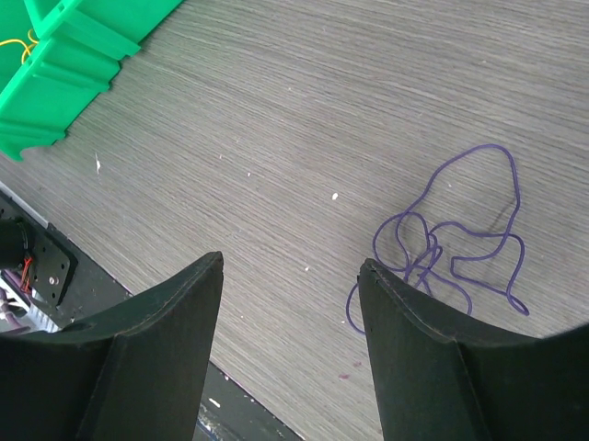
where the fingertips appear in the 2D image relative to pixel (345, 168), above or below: below
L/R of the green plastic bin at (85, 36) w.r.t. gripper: left
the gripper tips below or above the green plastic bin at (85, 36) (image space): below
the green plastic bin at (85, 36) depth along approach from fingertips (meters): 0.243
